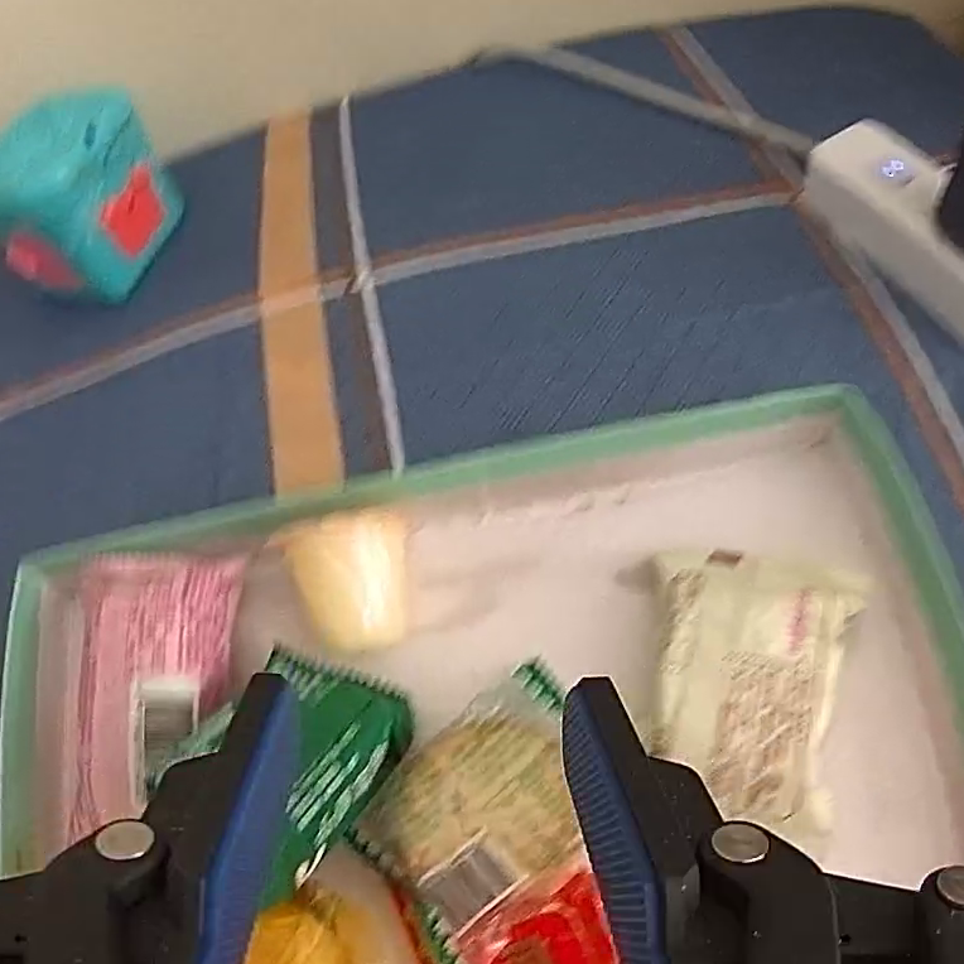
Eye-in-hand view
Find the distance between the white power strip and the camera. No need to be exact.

24 centimeters

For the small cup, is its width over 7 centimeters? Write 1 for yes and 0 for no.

0

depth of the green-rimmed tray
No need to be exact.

23 centimeters

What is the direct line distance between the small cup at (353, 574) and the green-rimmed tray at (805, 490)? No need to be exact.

15 centimeters

